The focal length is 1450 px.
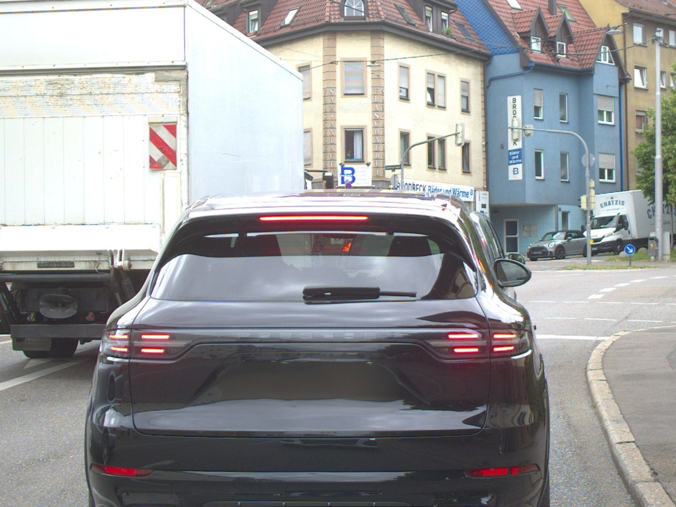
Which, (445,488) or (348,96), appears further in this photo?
(348,96)

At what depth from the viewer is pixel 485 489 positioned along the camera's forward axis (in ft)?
17.8

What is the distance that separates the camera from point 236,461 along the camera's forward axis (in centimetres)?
554

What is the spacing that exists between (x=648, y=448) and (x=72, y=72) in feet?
22.1

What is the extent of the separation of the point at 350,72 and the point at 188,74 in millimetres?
56314

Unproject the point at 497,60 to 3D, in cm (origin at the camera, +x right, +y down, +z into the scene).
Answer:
(868, -1046, 7871)

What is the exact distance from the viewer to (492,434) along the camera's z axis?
5454 millimetres

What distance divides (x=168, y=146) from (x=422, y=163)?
58648 mm

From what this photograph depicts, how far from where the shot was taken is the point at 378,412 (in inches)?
219

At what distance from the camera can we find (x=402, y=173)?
69644mm

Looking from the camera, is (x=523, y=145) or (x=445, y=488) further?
(x=523, y=145)

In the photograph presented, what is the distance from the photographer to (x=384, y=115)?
69.1m

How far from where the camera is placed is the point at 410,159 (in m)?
70.4

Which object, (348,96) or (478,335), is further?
(348,96)

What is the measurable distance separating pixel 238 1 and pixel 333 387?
75.1 metres

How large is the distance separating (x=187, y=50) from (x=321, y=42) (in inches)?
2270

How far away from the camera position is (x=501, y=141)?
78.6m

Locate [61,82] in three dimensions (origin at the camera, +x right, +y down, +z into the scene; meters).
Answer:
(-2.54, -1.56, 13.33)

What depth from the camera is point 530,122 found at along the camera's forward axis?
63385 millimetres

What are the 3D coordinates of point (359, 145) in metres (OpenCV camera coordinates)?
(1.13, -5.53, 74.27)

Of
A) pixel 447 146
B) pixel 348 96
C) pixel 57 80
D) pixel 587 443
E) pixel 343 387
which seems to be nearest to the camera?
pixel 343 387

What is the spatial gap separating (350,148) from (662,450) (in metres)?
60.3

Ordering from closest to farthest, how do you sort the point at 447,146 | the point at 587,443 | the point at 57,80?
the point at 587,443, the point at 57,80, the point at 447,146
